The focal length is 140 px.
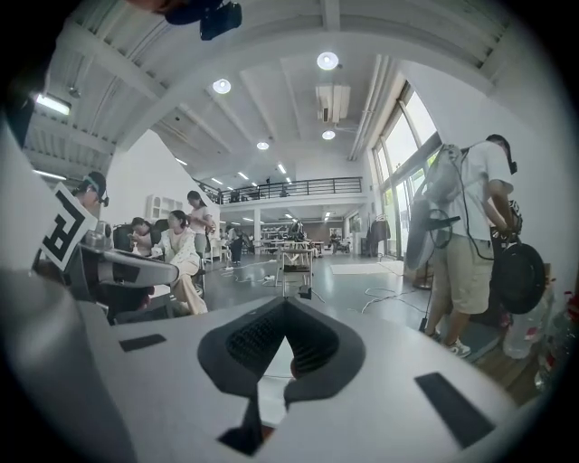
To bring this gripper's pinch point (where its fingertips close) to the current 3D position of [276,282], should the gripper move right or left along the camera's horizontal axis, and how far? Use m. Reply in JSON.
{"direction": "left", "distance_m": 0.217}

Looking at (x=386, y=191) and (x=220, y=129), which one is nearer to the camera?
(x=386, y=191)

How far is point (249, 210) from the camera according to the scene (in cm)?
639.3

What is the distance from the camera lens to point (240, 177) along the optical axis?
6.941 meters

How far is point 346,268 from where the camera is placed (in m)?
3.237

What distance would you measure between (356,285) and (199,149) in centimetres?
834.8

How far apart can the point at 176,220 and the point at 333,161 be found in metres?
6.159

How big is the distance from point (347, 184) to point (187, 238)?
19.130ft

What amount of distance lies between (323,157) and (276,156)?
2.221 metres

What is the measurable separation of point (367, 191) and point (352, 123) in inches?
102.81

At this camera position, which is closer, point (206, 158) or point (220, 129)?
point (220, 129)

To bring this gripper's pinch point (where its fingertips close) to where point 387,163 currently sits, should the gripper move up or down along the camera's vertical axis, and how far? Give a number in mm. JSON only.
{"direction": "up", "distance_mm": 2180}

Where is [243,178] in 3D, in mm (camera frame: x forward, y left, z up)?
(6946, 2488, 2897)

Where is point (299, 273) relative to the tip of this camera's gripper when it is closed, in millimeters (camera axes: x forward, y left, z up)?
(1516, -125, -444)

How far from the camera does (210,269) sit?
326.2 cm

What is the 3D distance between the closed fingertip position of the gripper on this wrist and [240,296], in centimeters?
202.1

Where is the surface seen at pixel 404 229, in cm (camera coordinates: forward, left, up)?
(315.0, -314.3, 8.7)

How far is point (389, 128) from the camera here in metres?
2.949

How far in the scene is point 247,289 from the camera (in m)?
2.044

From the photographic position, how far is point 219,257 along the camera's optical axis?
4.931 meters

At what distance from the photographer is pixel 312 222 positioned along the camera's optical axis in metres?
6.423

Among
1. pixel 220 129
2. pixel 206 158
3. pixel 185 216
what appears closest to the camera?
pixel 185 216

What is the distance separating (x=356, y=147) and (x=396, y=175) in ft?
7.450

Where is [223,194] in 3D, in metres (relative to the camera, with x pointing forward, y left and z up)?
(6.981, 3.666, 2.054)

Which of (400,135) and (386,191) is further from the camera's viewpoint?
(386,191)

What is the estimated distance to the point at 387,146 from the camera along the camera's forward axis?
3.399m

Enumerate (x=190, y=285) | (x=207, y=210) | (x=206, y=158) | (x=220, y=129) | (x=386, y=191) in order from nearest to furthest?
1. (x=190, y=285)
2. (x=207, y=210)
3. (x=386, y=191)
4. (x=220, y=129)
5. (x=206, y=158)
